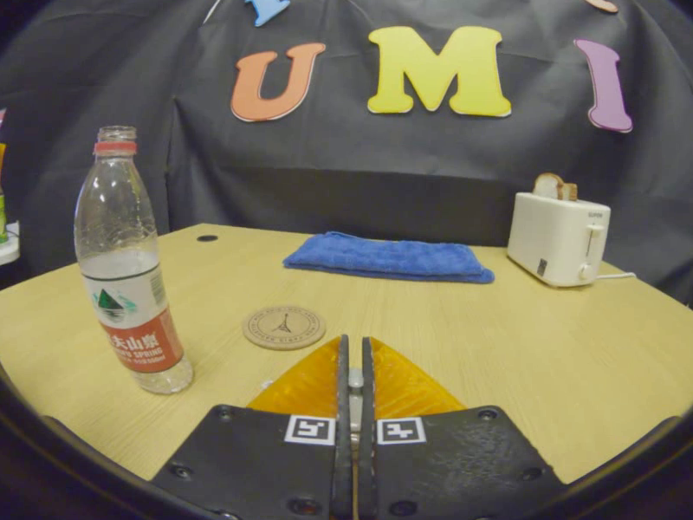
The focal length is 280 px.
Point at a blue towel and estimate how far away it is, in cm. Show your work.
Pixel: (340, 253)
Edge pixels: (297, 249), (483, 266)
Size in the image = √((483 - 297)² + (266 - 249)²) = 187 px
True size ≈ 35.4 cm
Distance from the camera = focal length · true size / size in the image = 280 · 35.4 / 187 = 53.0 cm
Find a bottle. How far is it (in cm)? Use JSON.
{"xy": [127, 236], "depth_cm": 13.2}
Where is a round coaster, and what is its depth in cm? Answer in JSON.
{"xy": [281, 327], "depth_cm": 28.9}
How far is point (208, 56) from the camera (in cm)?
77.9
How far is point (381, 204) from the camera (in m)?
0.692
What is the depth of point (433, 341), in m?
0.275
